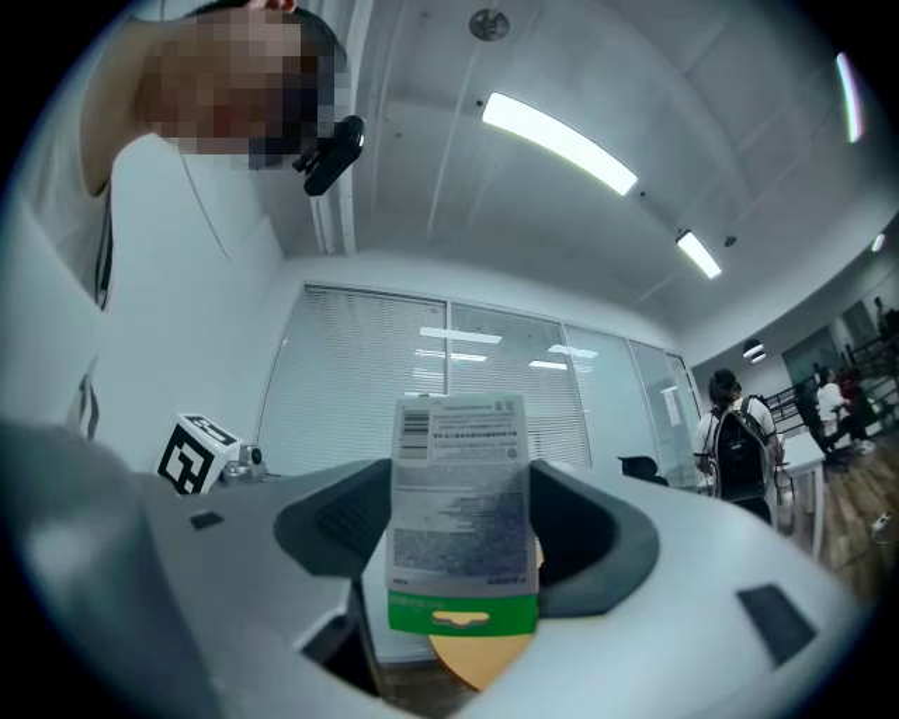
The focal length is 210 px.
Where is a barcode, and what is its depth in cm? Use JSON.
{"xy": [413, 436], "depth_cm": 10.5}
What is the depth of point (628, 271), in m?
2.657
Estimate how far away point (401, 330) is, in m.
1.403
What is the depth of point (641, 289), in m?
2.933
